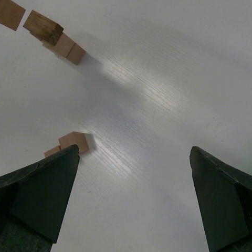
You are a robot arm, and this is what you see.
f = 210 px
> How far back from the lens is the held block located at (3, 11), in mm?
248 millimetres
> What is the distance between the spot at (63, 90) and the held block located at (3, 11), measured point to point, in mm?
145 millimetres
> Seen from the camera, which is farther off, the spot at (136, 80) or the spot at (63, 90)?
the spot at (63, 90)
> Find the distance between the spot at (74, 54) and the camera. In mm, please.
348 millimetres
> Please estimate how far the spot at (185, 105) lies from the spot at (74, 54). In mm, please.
201 millimetres
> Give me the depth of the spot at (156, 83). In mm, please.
310 millimetres
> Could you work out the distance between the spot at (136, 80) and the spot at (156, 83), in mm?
33 millimetres
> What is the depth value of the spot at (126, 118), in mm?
321 millimetres
